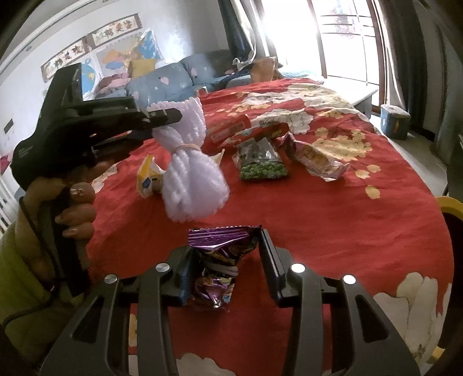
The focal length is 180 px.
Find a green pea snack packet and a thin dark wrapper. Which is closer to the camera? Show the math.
Green pea snack packet: at (256, 159), depth ≈ 18.8 cm
Thin dark wrapper: at (222, 247), depth ≈ 10.2 cm
Comparison: 10.2 < 18.8
Closer: thin dark wrapper
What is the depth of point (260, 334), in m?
0.077
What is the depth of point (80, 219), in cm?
10.6
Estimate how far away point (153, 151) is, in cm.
32.9
